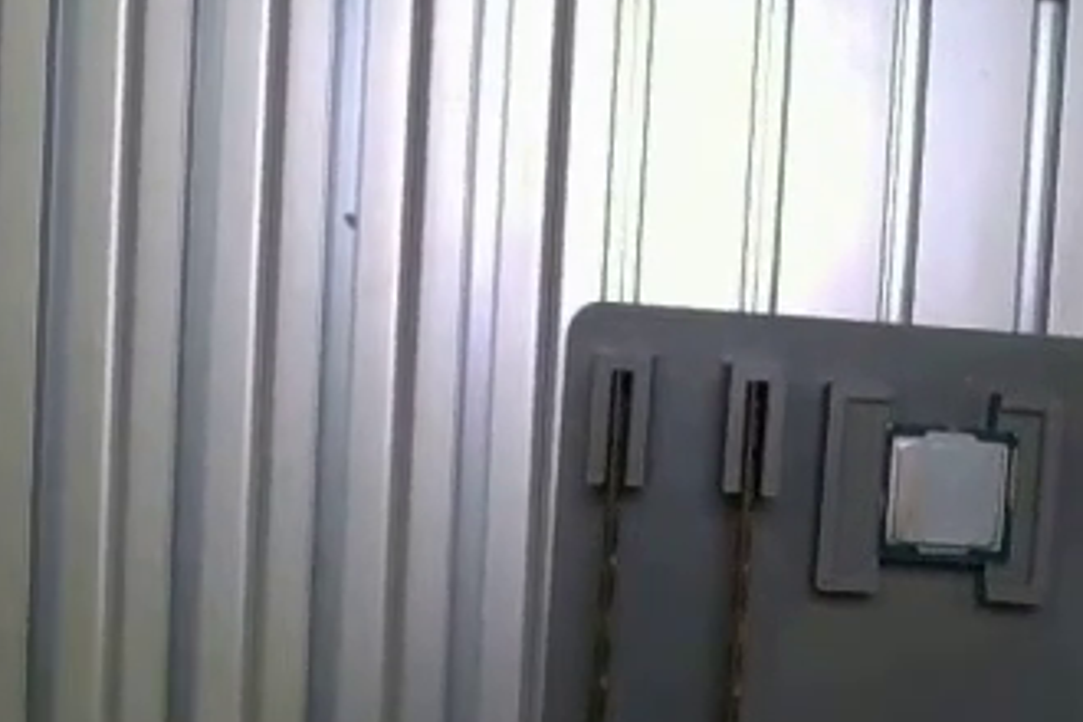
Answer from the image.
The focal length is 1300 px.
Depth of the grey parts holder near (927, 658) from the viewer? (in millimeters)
366 mm
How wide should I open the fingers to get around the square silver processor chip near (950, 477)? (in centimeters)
3.3 cm
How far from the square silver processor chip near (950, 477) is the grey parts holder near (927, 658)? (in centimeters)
5.3 cm
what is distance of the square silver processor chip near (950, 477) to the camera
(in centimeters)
35.3 cm
